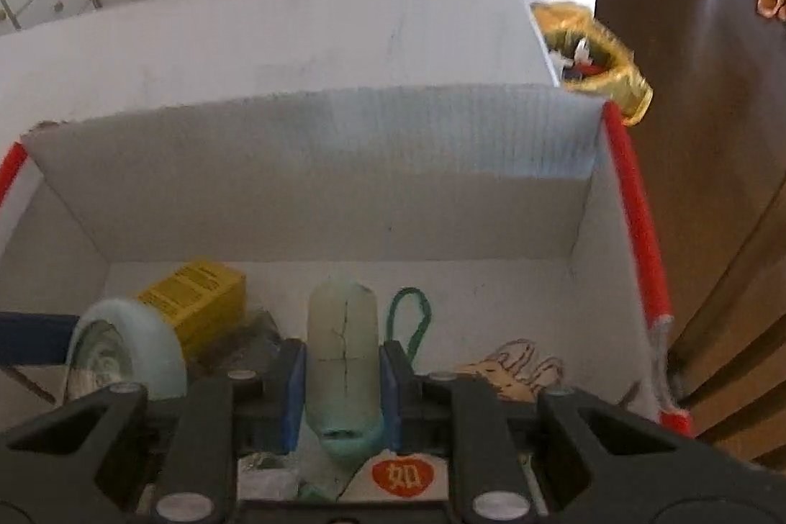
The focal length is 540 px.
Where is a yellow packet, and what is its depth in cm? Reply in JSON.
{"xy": [194, 299], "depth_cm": 24.0}
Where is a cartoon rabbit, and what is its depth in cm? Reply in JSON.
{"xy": [508, 363], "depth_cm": 20.8}
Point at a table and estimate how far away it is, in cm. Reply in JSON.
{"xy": [296, 37], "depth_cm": 43.6}
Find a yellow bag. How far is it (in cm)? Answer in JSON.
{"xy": [599, 51], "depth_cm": 107.8}
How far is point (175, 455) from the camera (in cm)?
6.7
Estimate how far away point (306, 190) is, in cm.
24.8
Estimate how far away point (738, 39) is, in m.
1.507
